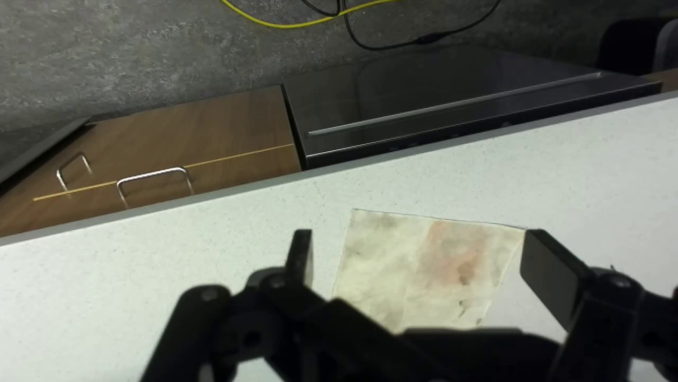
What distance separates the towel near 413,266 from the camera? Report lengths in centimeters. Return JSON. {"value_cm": 61.9}
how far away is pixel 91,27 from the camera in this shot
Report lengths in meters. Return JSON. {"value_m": 1.194}
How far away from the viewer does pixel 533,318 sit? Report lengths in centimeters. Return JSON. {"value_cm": 71.6}
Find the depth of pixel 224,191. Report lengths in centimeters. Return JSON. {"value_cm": 53.1}
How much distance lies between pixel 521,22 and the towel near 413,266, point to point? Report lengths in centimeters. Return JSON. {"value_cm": 117.7}
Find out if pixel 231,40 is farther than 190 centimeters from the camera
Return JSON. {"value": false}
